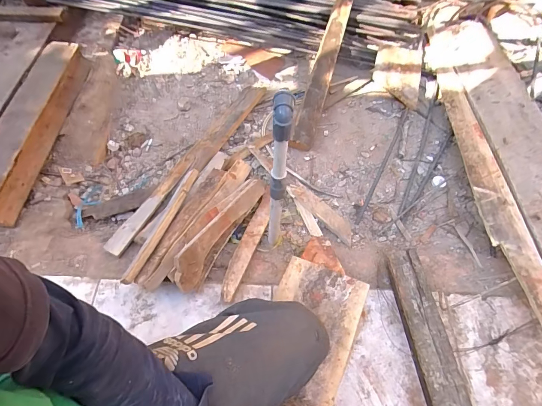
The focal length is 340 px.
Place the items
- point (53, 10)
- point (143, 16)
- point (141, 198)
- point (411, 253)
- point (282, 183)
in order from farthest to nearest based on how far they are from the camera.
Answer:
point (143, 16) > point (53, 10) > point (141, 198) > point (411, 253) > point (282, 183)

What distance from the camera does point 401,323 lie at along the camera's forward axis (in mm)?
766

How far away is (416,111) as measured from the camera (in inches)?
45.10

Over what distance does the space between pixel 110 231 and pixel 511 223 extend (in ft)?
3.275

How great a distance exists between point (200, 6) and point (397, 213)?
41.86 inches

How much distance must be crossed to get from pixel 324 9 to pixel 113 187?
0.983 metres

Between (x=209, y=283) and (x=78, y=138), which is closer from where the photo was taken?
(x=209, y=283)

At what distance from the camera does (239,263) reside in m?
0.811

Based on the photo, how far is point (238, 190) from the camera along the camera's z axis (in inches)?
35.65

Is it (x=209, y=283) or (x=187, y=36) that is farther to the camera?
(x=187, y=36)

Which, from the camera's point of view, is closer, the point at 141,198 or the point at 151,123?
the point at 141,198

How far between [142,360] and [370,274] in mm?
588

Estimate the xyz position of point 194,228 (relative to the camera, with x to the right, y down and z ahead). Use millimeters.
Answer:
(-181, 61, 807)

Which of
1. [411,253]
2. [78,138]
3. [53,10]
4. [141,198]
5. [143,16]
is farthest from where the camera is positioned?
[143,16]

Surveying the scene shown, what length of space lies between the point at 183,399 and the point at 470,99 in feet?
3.770

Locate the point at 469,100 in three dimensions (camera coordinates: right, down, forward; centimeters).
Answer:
(63.0, -32.7, 108.7)

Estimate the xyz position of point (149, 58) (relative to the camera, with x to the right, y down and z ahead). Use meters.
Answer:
(-0.472, -0.562, 1.327)

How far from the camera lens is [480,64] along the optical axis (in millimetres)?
1171

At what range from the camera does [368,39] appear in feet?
4.329

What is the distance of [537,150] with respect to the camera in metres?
0.927

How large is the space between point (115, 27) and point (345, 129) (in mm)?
967

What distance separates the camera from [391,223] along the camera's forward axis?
94.4 cm

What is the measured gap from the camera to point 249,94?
45.73 inches
